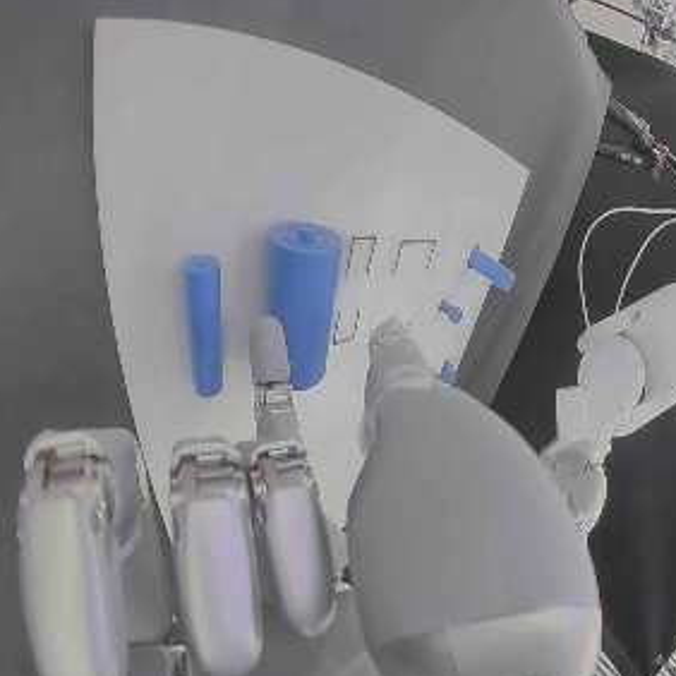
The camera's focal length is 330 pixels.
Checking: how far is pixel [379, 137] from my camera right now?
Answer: approx. 166 mm
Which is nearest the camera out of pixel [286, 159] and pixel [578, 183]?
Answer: pixel [286, 159]
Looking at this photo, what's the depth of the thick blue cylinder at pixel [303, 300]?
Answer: approx. 137 mm
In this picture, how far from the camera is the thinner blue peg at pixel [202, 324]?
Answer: approx. 125 mm
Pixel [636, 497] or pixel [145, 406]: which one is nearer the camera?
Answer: pixel [145, 406]
